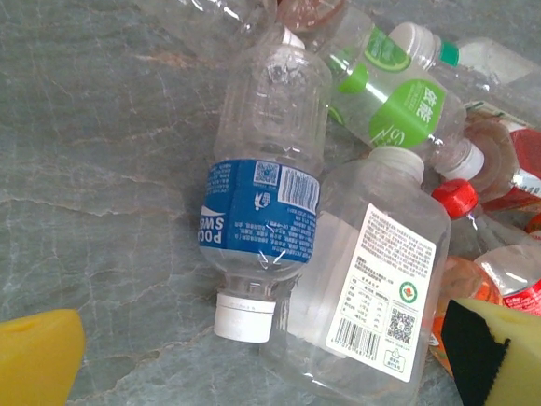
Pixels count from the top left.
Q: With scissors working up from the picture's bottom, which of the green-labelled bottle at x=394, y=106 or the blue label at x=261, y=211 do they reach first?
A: The blue label.
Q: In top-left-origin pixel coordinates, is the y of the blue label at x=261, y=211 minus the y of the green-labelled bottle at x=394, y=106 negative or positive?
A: Positive.
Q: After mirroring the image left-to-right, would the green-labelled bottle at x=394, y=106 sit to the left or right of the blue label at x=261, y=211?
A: Left.
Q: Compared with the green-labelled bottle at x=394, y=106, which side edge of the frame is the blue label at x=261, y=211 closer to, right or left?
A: Left.
